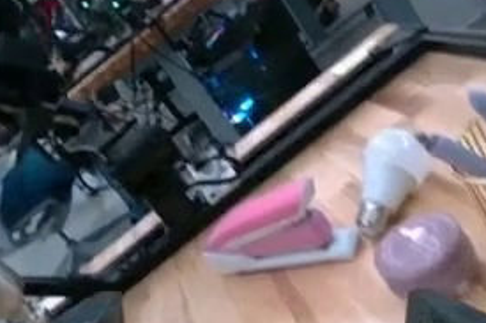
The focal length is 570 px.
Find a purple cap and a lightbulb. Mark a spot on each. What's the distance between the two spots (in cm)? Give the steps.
Purple cap: pixel (425, 249), depth ≈ 37.6 cm
Lightbulb: pixel (393, 168), depth ≈ 46.8 cm
Difference in the image plane ≈ 6.1 cm
Depth difference = 46.8 − 37.6 = 9.2 cm
Distance = √(difference in the image plane² + depth difference²) = √(6.1² + 9.2²) = 11.0 cm
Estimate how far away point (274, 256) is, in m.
0.53
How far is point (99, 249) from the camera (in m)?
2.64
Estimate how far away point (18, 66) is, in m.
0.63
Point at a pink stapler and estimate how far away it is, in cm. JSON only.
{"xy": [271, 233], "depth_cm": 50.6}
